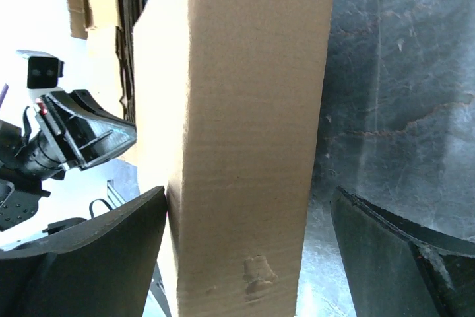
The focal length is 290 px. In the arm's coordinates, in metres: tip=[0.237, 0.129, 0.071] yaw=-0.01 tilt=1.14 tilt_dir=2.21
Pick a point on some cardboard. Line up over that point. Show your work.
Cardboard: pixel (230, 55)
Where the gripper would land: (329, 179)
Offset right in the picture ≈ 0.034 m (measured parallel to the ground, though from here the point appears left of the landing spot)
Offset up in the picture ≈ 0.056 m
Picture right, in the arm's axes = (cos(yaw), sin(yaw)) = (cos(-0.01), sin(-0.01)) = (1.000, -0.010)
Picture up, in the arm's axes = (-sin(yaw), cos(yaw)) = (0.010, 1.000)
Move = offset right × picture right + offset up × picture up = 0.034 × (1.000, -0.010) + 0.056 × (0.010, 1.000) = (0.035, 0.056) m
Target = tip + move = (0.237, 0.129) + (0.035, 0.056) = (0.272, 0.185) m
Distance to move = √(0.035² + 0.056²) = 0.066 m
Lined up already (within 0.02 m)? 0.066 ≥ 0.02, so no
